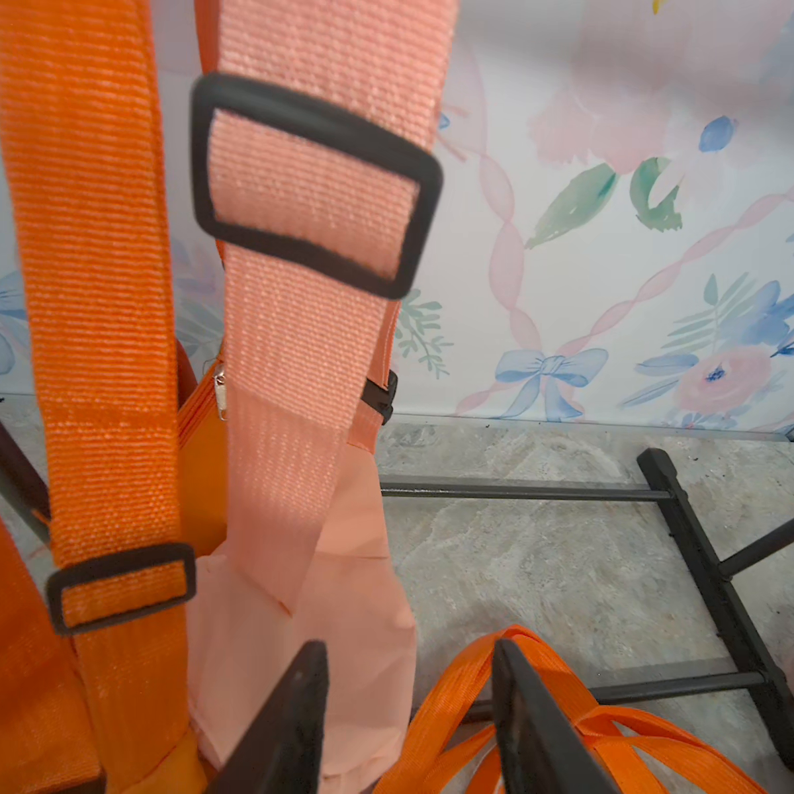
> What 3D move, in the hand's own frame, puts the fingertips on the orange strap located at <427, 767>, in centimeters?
Right: 1.1 centimeters / down: 25.2 centimeters / forward: 10.1 centimeters
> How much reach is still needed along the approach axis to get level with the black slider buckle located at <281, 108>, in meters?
0.021 meters
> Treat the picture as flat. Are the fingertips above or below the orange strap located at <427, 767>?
Above
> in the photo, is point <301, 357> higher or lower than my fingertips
Higher
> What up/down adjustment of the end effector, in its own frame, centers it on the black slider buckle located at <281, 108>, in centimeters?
Up: 9.5 centimeters
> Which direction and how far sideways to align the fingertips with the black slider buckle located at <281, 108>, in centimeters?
Left: 2.1 centimeters
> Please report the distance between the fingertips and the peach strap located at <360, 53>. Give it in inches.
4.1 inches
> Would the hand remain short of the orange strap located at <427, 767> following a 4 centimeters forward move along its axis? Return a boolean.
True
